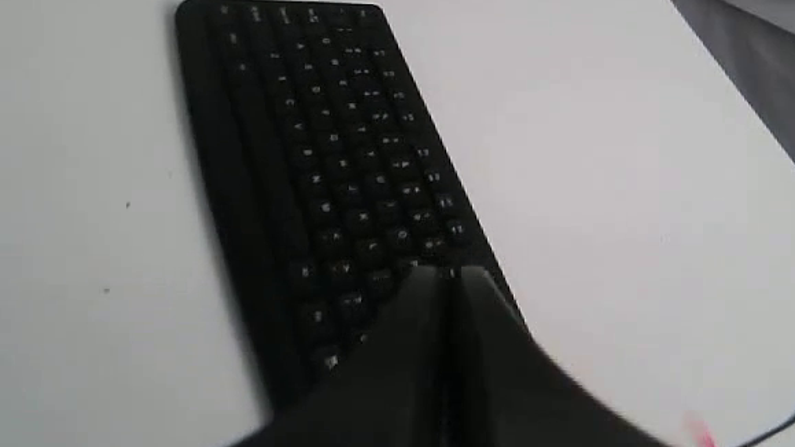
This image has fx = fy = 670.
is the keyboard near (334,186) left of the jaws yes
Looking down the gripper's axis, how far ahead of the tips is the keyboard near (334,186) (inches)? approx. 9.8 inches
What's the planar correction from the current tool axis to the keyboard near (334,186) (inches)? left 2.2 inches, down 2.8 inches
